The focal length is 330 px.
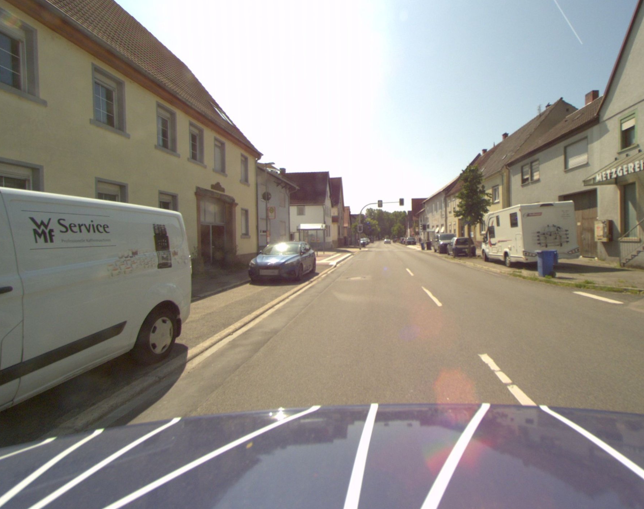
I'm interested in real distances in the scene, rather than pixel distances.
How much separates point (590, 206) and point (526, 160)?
727 centimetres

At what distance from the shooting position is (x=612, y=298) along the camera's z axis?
7.10 meters

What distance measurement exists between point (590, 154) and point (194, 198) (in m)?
19.0

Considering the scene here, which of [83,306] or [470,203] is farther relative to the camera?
[470,203]

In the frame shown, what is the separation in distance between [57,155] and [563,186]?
21838mm

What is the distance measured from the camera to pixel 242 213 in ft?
62.2

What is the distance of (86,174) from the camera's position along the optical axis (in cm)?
948

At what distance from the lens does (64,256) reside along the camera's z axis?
3.37 metres

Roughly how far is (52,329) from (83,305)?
12.7 inches

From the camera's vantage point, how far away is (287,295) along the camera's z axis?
10078 mm

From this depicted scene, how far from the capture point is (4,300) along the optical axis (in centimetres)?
287

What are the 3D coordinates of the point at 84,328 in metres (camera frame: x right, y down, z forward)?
(-2.14, 0.67, 3.51)

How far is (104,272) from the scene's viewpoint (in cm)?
375

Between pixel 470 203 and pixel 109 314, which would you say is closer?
pixel 109 314

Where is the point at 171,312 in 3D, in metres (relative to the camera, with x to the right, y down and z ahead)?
(-1.90, 0.75, 4.77)

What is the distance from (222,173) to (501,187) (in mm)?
22209

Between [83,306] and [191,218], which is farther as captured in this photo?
[191,218]

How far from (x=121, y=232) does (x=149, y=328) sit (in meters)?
1.22

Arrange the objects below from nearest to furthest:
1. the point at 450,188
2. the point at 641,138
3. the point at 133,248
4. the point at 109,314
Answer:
1. the point at 109,314
2. the point at 133,248
3. the point at 641,138
4. the point at 450,188

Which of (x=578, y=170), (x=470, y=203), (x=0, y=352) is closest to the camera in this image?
(x=0, y=352)

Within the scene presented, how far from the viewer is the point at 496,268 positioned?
1506 cm

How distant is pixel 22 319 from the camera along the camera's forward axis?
9.73ft

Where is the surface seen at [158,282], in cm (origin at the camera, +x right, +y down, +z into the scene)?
(-198, 33, 458)
